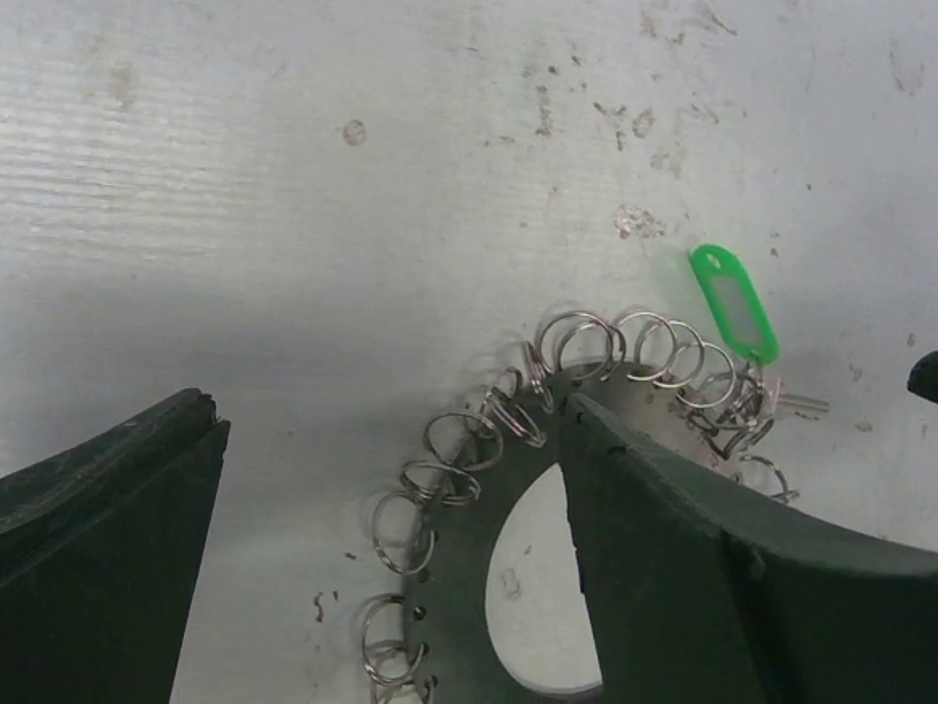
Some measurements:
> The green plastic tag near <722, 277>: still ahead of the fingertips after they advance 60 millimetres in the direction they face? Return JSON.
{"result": true}
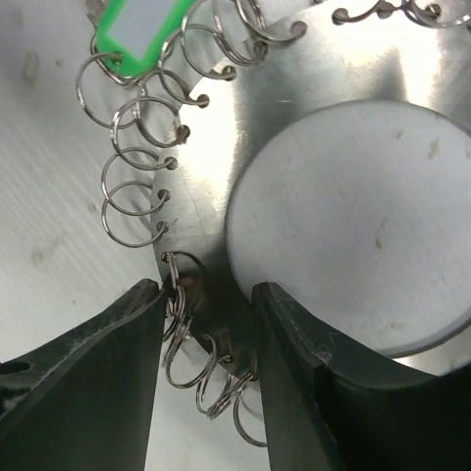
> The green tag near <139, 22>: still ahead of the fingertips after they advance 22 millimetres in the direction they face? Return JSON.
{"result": true}
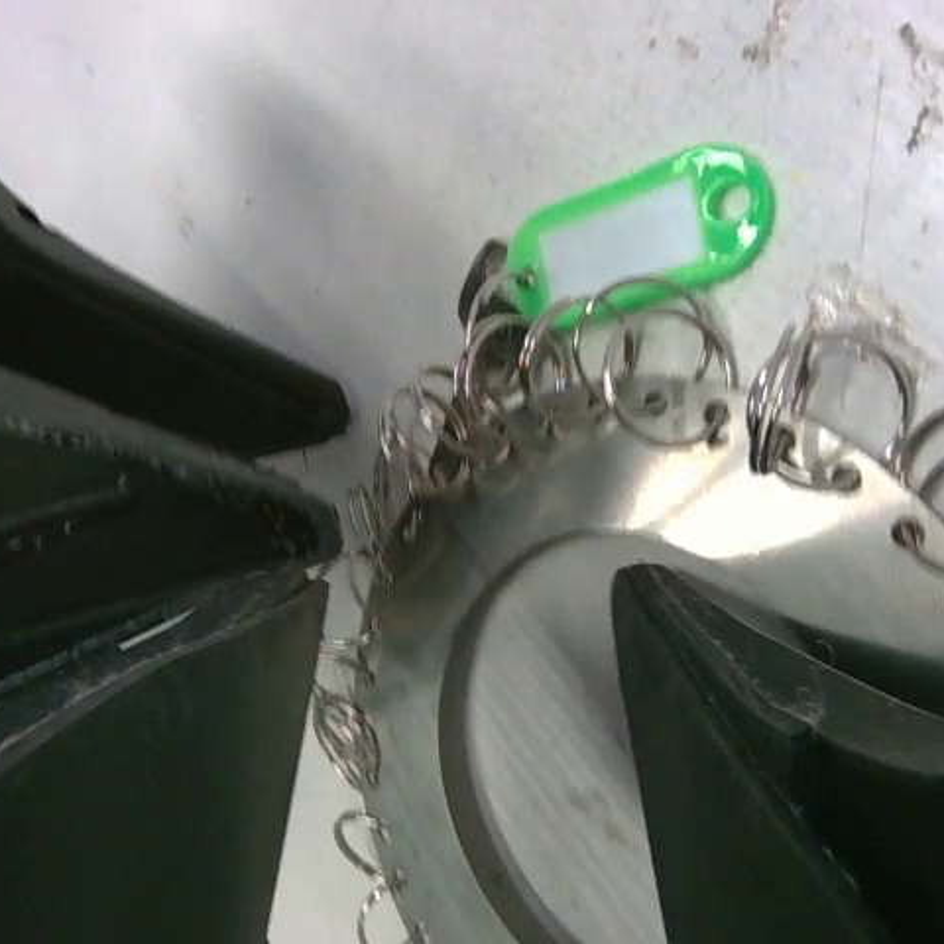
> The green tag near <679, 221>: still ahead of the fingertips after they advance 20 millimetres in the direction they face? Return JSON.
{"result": true}
